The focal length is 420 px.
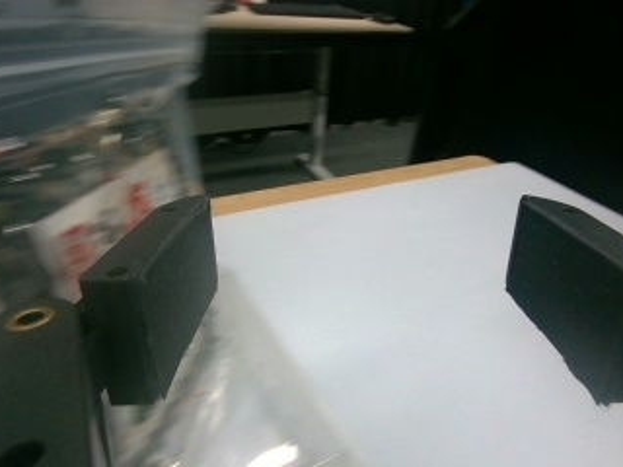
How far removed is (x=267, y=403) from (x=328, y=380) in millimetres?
49

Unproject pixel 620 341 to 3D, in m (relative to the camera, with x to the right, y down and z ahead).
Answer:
(0.054, 0.019, 0.070)

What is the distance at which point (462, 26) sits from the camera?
139.5cm

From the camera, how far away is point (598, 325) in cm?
7.5

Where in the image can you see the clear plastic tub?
[246,409]

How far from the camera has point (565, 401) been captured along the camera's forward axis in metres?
0.314

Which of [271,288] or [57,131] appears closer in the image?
[57,131]

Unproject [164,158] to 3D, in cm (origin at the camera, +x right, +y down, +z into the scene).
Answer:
(-7.7, -3.9, 22.6)

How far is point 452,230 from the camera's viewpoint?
51.9 cm

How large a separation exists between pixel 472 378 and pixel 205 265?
296mm

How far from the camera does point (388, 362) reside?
1.107 ft

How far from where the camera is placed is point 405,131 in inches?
111.63

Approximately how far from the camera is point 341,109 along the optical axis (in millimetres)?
2655

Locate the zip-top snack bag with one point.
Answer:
(49, 183)

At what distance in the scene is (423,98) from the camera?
1.579 metres

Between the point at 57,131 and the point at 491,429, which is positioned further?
the point at 491,429

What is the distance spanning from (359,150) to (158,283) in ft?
8.059

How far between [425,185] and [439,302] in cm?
26.1

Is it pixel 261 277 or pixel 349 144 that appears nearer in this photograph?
pixel 261 277
